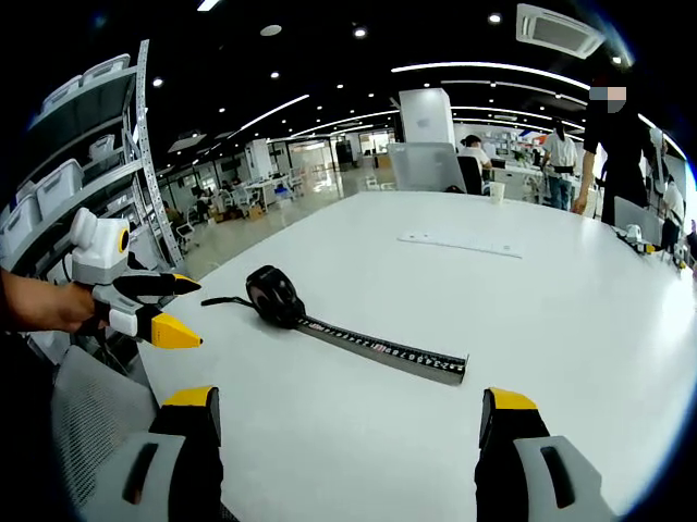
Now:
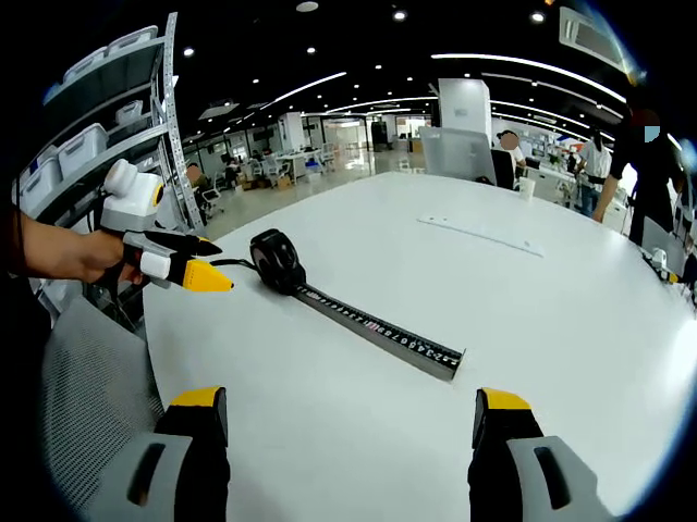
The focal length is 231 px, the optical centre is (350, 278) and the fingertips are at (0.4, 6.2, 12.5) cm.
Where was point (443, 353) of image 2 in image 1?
[449, 362]
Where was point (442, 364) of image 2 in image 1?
[450, 372]
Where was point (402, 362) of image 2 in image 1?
[410, 376]
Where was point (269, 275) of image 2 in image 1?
[269, 311]
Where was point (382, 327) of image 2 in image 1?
[389, 348]
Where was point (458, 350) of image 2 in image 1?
[461, 357]
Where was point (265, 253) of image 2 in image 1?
[263, 291]
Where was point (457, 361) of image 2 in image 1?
[463, 367]
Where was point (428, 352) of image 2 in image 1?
[435, 364]
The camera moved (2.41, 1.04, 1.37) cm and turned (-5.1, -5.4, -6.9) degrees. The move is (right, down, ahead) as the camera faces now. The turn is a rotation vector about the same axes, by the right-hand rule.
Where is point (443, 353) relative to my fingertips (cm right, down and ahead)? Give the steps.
In image 1: (449, 362)
Lens distortion: too large to triangulate
Estimated depth ≈ 19.5 cm
Right of the camera ≈ 8.7 cm
Down from the camera ≈ 7.1 cm
From the fingertips = (right, down, depth) - fingertips = (8.7, 7.1, 19.5) - (0.4, 6.2, 12.5) = (8.3, 0.9, 7.0) cm
Between the fingers? no
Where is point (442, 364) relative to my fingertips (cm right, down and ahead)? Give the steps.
In image 1: (450, 372)
Lens distortion: too large to triangulate
Estimated depth ≈ 18.7 cm
Right of the camera ≈ 8.3 cm
Down from the camera ≈ 7.8 cm
From the fingertips = (right, down, depth) - fingertips = (8.3, 7.8, 18.7) - (0.4, 6.2, 12.5) = (7.9, 1.6, 6.2) cm
Between the fingers? no
